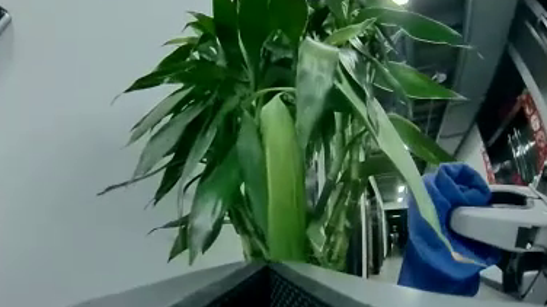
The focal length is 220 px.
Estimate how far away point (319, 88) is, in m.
0.172
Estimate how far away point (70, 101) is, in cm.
38.5
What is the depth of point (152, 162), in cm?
23.8
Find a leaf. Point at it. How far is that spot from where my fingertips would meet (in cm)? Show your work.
Where the fingertips would meet: pixel (279, 256), depth ≈ 11.0 cm
Leaf: pixel (281, 178), depth ≈ 18.1 cm
Forward = object depth − fingertip depth = 18.1 − 11.0 = 7.1 cm
Right of the fingertips ≈ 0.7 cm
Down from the fingertips ≈ -3.4 cm
Distance = √(forward² + right² + down²) = √(7.1² + 0.7² + (-3.4)²) = 7.9 cm
